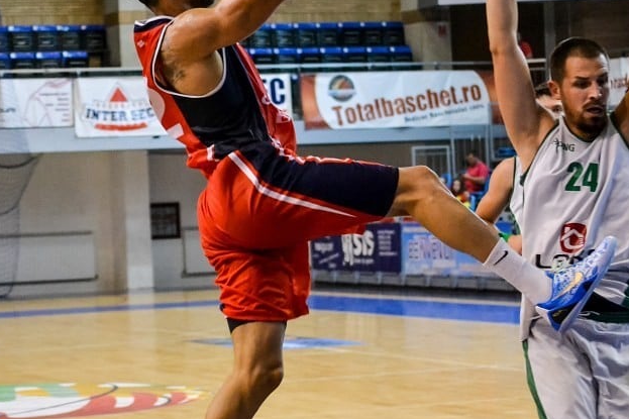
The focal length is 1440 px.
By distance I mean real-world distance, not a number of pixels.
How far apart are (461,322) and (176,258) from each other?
13.3 metres

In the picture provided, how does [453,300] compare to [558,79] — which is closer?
[558,79]

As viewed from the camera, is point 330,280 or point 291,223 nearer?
point 291,223

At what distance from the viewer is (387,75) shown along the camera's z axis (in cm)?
2755

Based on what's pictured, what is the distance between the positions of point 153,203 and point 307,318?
1075 cm

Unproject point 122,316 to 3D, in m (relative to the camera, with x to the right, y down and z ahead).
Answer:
(-2.93, 1.64, 22.11)

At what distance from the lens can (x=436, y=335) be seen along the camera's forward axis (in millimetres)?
16529

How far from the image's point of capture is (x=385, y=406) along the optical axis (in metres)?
11.1

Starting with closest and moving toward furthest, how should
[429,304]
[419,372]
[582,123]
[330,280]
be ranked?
[582,123], [419,372], [429,304], [330,280]

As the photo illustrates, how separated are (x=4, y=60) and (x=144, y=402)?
16746mm

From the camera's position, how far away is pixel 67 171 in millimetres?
29411

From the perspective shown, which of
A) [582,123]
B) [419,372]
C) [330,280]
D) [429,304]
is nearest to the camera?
[582,123]

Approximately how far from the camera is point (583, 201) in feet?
16.1

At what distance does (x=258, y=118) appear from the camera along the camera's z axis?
5.56m

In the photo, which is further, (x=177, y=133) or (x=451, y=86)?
(x=451, y=86)

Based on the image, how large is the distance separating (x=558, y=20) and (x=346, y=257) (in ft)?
26.4

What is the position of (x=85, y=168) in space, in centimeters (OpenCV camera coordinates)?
(-469, -85, 2965)

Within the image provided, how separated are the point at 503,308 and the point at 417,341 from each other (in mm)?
4134

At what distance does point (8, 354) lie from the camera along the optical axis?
1641 cm

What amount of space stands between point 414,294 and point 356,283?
108 inches

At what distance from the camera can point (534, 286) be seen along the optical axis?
16.1 ft

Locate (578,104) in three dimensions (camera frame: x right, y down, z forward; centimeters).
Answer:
(90, -36, 488)

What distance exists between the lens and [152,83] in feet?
18.1
